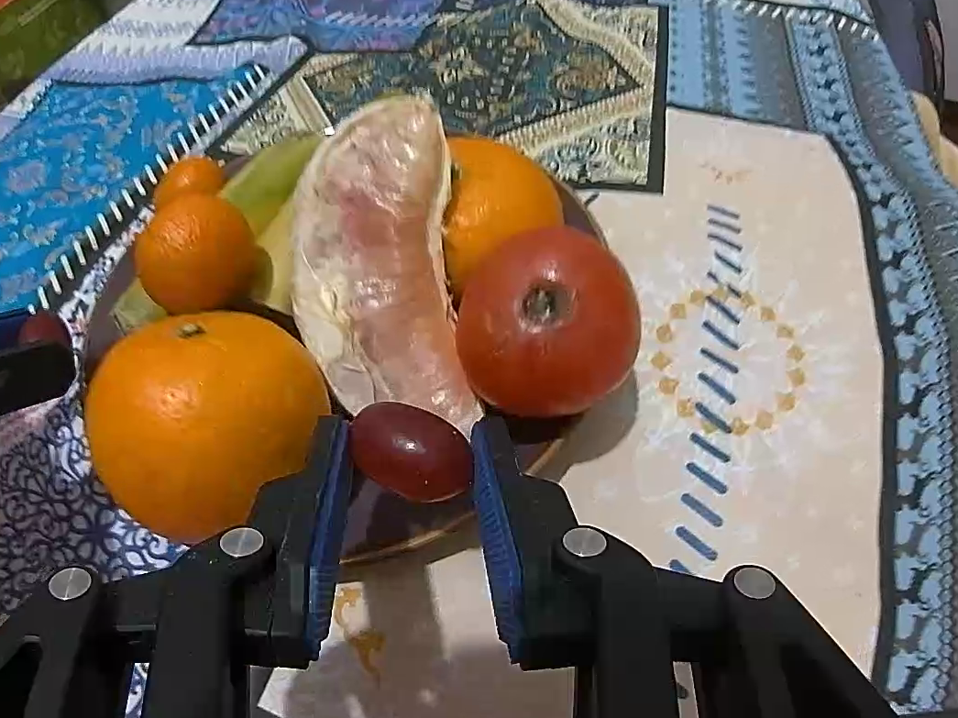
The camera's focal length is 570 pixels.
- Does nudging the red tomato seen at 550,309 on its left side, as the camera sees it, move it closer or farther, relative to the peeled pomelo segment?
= farther
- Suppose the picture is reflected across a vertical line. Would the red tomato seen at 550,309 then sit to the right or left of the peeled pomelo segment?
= left
